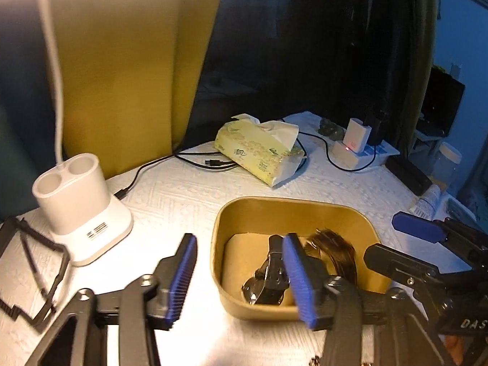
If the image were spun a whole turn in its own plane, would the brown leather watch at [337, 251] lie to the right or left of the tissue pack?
right

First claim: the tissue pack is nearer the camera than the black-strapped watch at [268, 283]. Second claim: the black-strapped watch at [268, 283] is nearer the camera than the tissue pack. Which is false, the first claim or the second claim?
the first claim

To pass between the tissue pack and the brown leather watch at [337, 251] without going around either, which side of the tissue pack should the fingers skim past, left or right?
right

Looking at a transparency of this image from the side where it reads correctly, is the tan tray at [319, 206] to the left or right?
right

